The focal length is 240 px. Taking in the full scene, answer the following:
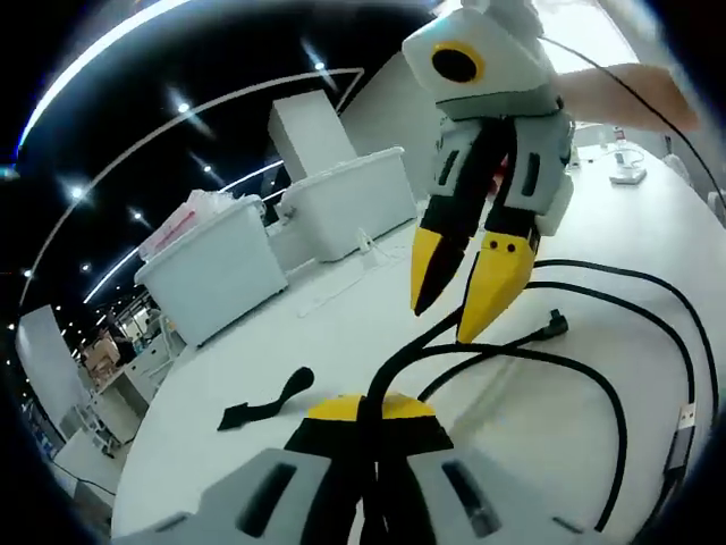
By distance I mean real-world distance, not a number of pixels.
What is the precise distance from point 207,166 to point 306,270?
13.216 feet

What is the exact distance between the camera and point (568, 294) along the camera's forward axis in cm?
14.5

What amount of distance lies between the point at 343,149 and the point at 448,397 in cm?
311.7

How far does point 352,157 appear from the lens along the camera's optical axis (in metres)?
2.789

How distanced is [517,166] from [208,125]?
12.224ft

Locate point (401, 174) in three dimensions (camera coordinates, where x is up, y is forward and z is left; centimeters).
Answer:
(32.7, 71.2, -9.4)

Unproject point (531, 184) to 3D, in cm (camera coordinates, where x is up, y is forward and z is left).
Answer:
(4.3, 8.7, -7.4)

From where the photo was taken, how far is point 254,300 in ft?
1.967

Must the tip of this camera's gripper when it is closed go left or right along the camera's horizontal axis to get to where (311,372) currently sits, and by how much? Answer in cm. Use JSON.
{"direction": "left", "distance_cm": 4.6}

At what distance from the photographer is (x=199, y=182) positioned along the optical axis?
3.372 meters

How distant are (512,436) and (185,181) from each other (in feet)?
15.886

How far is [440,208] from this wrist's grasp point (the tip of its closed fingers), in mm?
100

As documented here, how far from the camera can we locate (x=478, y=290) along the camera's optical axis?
101 millimetres

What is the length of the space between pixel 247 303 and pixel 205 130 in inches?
132.00

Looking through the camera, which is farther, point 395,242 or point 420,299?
point 395,242

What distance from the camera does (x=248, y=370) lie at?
0.285 metres

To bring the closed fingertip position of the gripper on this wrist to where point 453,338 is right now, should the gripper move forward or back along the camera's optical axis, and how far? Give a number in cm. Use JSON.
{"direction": "forward", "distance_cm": 5.5}

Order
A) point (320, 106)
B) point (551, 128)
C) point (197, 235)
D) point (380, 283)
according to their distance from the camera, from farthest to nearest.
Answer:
point (320, 106) > point (197, 235) > point (380, 283) > point (551, 128)

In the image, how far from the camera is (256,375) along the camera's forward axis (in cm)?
26.2

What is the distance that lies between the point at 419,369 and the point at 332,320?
176 mm

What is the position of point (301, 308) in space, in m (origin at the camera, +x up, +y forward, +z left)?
(-0.058, 0.431, 0.131)

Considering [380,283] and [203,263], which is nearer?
[380,283]

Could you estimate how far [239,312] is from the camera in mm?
582

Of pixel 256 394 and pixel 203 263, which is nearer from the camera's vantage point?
pixel 256 394

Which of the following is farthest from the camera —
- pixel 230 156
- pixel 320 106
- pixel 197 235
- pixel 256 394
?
pixel 230 156

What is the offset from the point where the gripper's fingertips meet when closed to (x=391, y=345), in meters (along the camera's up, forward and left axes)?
(-0.012, 0.085, -0.021)

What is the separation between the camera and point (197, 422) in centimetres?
20.0
